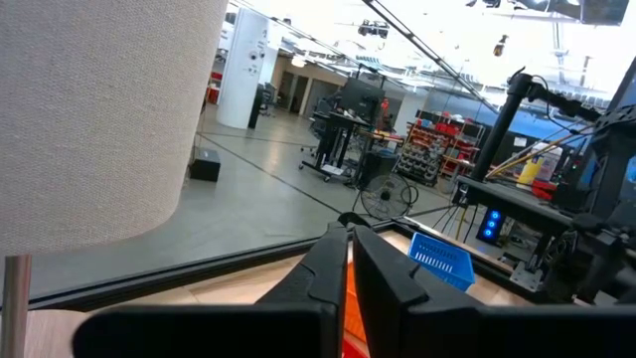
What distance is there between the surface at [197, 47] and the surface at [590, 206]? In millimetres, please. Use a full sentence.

A straight line from the surface at [197, 47] to the surface at [590, 206] would be 750 mm long.

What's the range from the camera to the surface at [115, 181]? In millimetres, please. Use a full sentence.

The scene depth at the surface at [115, 181] is 144 mm.

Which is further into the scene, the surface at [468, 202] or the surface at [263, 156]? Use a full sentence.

Comparing how far the surface at [468, 202] and the surface at [263, 156] are from the camera, the farther is the surface at [263, 156].

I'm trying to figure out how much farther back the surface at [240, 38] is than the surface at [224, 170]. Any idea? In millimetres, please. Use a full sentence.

The extra depth of the surface at [240, 38] over the surface at [224, 170] is 875 mm.

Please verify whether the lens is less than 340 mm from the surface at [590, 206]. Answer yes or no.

no

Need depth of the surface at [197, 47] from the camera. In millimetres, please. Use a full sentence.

Looking through the camera, the surface at [197, 47] is about 157 mm away.

